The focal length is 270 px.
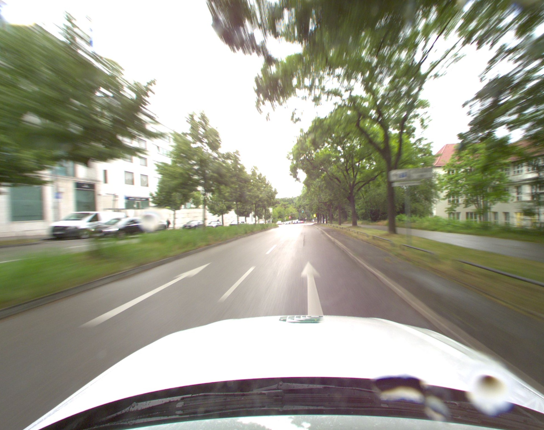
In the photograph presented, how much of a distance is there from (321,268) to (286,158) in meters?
17.9

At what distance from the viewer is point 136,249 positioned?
9167mm

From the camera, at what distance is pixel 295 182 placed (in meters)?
24.2

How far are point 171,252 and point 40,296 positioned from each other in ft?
17.0

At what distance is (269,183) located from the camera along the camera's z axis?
4191 cm

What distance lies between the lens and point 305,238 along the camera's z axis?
1735 centimetres

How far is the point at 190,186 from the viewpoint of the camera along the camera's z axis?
16.5 meters

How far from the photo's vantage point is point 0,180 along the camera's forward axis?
1420cm

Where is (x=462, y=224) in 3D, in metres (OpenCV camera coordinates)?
(11.33, 0.58, 14.91)

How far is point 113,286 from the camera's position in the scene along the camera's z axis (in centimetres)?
669

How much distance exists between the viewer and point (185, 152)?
51.1ft

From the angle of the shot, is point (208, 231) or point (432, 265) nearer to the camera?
point (432, 265)

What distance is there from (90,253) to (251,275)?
17.0ft

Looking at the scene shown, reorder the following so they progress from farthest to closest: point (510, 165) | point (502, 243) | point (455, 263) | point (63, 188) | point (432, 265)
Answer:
point (63, 188), point (510, 165), point (502, 243), point (432, 265), point (455, 263)

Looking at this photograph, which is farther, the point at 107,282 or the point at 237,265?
the point at 237,265

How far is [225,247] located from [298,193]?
48.6 m

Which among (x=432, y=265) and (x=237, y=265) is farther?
(x=237, y=265)

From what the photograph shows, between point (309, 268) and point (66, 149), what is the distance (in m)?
7.14

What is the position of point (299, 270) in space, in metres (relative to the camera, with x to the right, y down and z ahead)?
(0.75, 1.48, 7.17)

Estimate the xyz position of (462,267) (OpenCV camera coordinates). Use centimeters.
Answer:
(437, 120, 577)

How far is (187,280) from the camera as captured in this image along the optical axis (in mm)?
6896

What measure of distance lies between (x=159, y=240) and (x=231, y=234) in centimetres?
704

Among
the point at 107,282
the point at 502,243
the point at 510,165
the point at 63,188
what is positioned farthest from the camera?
the point at 63,188
